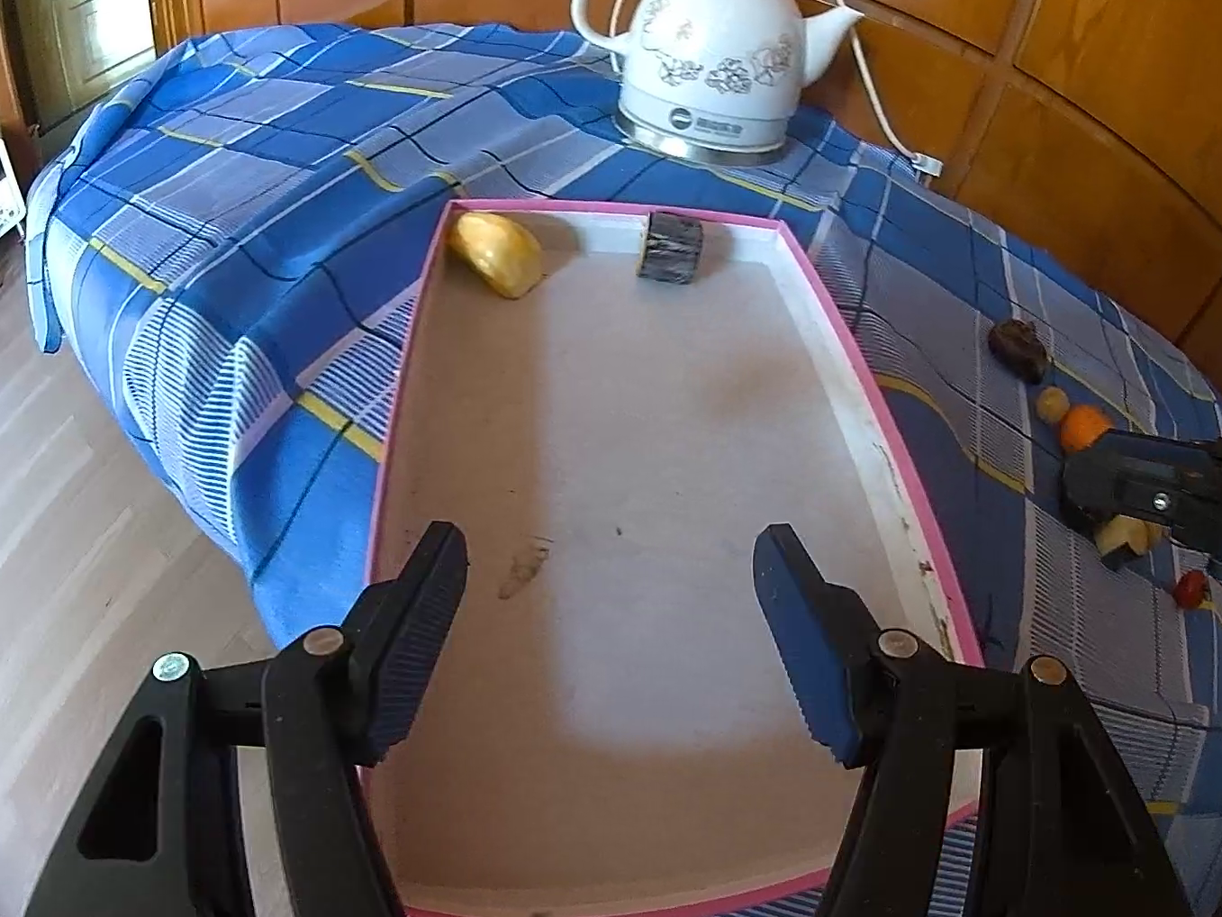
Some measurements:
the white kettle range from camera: 0.35m
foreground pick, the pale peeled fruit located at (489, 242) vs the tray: The tray
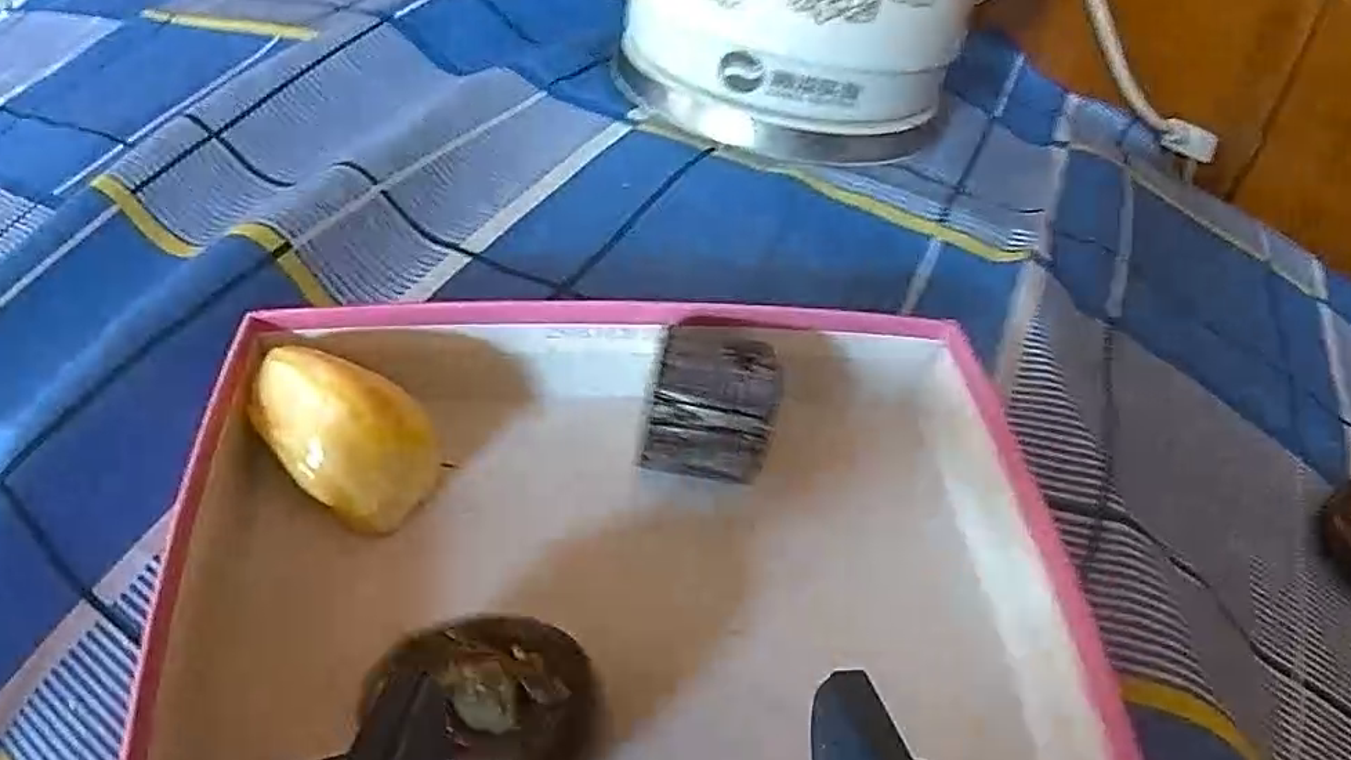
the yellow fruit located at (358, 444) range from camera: 0.18m
